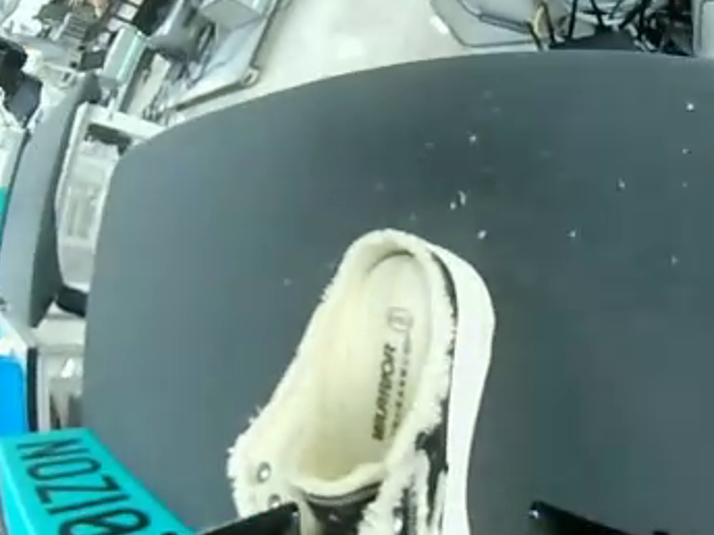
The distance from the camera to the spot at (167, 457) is 381 millimeters.
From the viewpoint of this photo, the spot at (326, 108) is 320 millimeters away.
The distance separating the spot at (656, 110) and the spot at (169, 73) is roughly 2516 millimeters.
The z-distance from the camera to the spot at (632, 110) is 190 millimeters.
